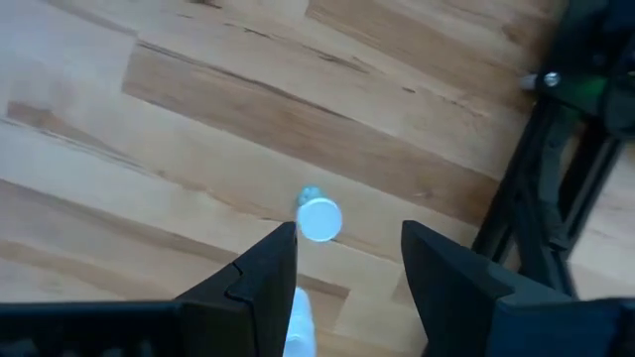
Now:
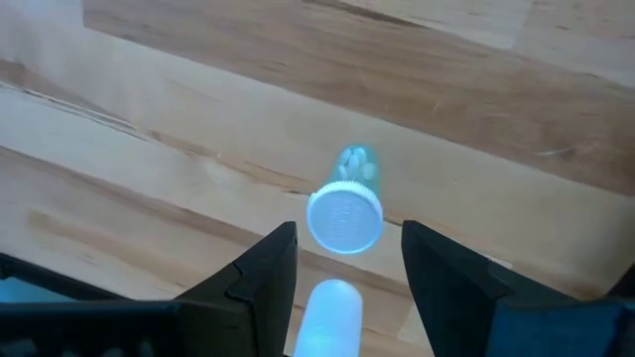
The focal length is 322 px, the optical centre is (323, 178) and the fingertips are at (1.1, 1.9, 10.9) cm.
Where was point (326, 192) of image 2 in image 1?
[311, 204]
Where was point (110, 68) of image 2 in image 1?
[133, 122]
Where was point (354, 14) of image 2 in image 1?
[312, 107]
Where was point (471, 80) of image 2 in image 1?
[378, 151]
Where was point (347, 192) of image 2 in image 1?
[325, 202]
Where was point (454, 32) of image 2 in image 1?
[368, 124]
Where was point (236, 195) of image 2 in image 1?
[221, 222]
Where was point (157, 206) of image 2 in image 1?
[147, 232]
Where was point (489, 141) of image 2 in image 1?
[389, 186]
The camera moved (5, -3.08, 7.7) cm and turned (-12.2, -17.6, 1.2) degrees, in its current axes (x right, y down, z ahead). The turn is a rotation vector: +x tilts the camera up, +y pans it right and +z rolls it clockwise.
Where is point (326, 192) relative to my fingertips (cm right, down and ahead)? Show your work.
In image 1: (311, 204)
Lens distortion: small
With the camera's turn undone = (311, 204) rotated by (12.2, 17.6, -1.2) degrees = (413, 133)
Disparity in x = 413 − 326 = 87 px
Pixels from centre = 413 − 323 = 90 px
Depth = (focal length × move right − pixels from centre × move ahead) ÷ disparity = (322 × 5 − 90 × 7.7) ÷ 87 = (1610 − 693) ÷ 87 = 917 ÷ 87 = 10.5 cm
Right of the camera = (x − centre x) × depth ÷ focal length = (326 − 323) × 10.5 ÷ 322 = 0.1 cm
Down from the camera = (y − centre y) × depth ÷ focal length = (192 − 178) × 10.5 ÷ 322 = 0.5 cm
From the fingertips = (right, down, depth) − fingertips = (0.1, 0.5, 10.5) − (1.1, 1.9, 10.9) = (-1.0, -1.4, -0.4) cm
If I closed now, would that point be between the fingertips? maybe
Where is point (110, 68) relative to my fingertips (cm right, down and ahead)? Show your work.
In image 1: (133, 122)
Lens distortion: small
With the camera's turn undone = (133, 122) rotated by (12.2, 17.6, -1.2) degrees = (241, 62)
Disparity in x = 241 − 110 = 131 px
Pixels from centre = 241 − 323 = -82 px
Depth = (focal length × move right − pixels from centre × move ahead) ÷ disparity = (322 × 5 − (-82) × 7.7) ÷ 131 = (1610 − (-631.4)) ÷ 131 = 2241.4 ÷ 131 = 17.1 cm
Right of the camera ≈ -11.5 cm
Down from the camera ≈ -5.9 cm
From the fingertips = (right, down, depth) − fingertips = (-11.5, -5.9, 17.1) − (1.1, 1.9, 10.9) = (-12.6, -7.8, 6.2) cm
If I closed now, would that point be between the fingertips? no
